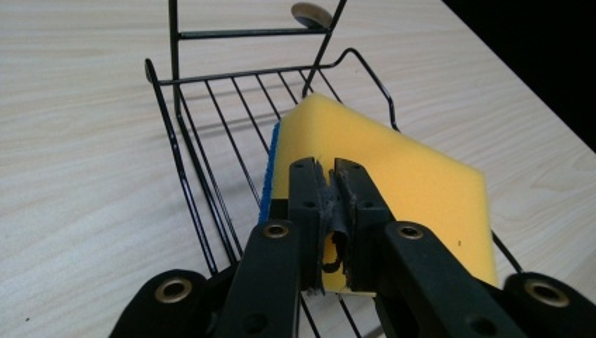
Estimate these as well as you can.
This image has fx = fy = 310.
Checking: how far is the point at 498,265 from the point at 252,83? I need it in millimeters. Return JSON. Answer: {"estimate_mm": 237}
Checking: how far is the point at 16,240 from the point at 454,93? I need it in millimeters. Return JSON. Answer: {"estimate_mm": 383}
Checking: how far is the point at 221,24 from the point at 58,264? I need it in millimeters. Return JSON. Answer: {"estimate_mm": 230}
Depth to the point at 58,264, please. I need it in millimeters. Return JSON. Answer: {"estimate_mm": 150}
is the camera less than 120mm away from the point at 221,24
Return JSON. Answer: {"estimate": false}
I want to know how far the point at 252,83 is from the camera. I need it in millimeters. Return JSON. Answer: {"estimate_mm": 253}
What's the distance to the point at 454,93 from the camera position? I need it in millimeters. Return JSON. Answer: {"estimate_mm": 335}
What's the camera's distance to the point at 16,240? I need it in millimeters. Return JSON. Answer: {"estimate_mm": 150}
